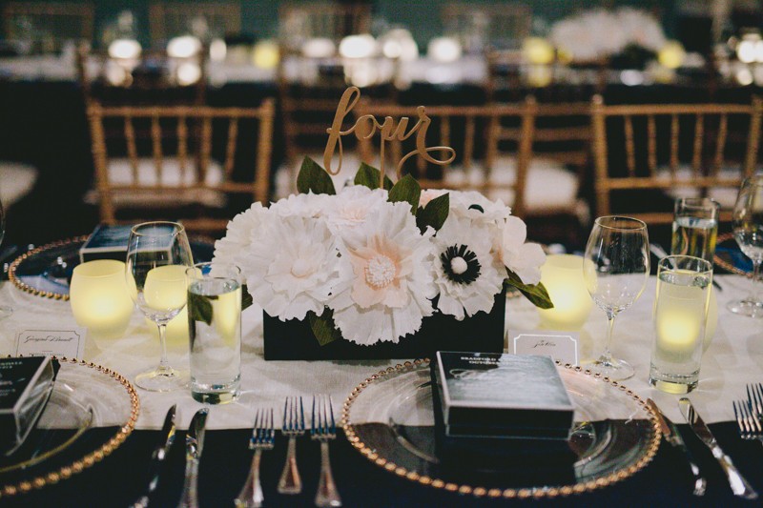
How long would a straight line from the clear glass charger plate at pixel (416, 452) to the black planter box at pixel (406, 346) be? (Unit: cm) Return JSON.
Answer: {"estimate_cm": 23.0}
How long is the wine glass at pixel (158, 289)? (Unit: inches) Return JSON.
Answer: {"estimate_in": 7.7}
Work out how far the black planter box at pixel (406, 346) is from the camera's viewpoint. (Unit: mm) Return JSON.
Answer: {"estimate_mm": 1470}
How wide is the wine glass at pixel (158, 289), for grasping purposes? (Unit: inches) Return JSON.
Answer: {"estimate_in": 2.5}
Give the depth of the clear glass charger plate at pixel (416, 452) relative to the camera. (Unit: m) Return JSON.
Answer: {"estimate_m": 1.260}
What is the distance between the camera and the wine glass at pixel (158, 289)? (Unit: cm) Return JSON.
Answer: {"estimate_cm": 139.3}
